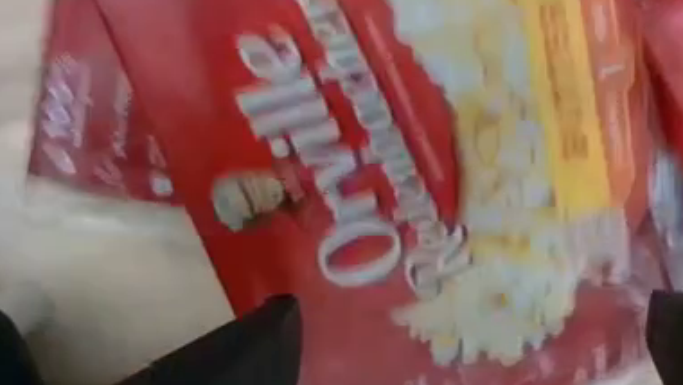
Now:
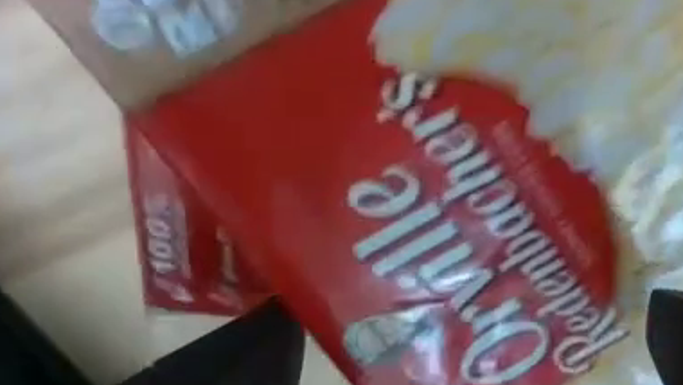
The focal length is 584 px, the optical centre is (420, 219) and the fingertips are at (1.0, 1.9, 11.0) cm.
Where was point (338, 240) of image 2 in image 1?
[226, 86]
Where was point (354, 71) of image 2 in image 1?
out of view
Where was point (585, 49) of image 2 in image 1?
out of view
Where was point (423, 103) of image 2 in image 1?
out of view
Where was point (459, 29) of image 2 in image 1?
out of view
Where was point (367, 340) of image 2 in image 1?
[236, 201]
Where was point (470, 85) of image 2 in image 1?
out of view
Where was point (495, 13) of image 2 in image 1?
out of view
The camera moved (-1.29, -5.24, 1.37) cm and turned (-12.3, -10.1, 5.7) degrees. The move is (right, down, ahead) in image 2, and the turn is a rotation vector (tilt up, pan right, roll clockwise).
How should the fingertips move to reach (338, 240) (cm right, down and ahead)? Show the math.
In image 1: (226, 86)
Lens distortion: small
Without the rotation = (226, 86) rotated by (12.3, 10.1, -5.7) degrees = (307, -29)
Disparity in y = -29 - 240 = -269 px
Pixels from centre = -29 - 219 = -248 px
Depth = (focal length × move down - pixels from centre × move ahead) / disparity = (584 × (-5.24) - (-248) × 1.37) / (-269) = (-3060.16 - (-339.76)) / (-269) = -2720.4 / (-269) = 10.1 cm
Right of the camera = (x - centre x) × depth / focal length = (338 - 420) × 10.1 / 584 = -1.4 cm
Down from the camera = (y - centre y) × depth / focal length = (240 - 219) × 10.1 / 584 = 0.4 cm
From the fingertips = (right, down, depth) - fingertips = (-1.4, 0.4, 10.1) - (1.0, 1.9, 11.0) = (-2.4, -1.5, -0.9) cm
Between the fingers? maybe
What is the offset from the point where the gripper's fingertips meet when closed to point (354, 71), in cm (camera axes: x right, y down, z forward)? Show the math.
In image 1: out of view, so can't triangulate
Depth ≈ 9.1 cm
Right of the camera = (x - centre x) × depth / focal length = (354 - 420) × 9.1 / 584 = -1.0 cm
Down from the camera = (y - centre y) × depth / focal length = (71 - 219) × 9.1 / 584 = -2.3 cm
From the fingertips = (right, down, depth) - fingertips = (-1.0, -2.3, 9.1) - (1.0, 1.9, 11.0) = (-2.0, -4.2, -1.9) cm
Between the fingers? no
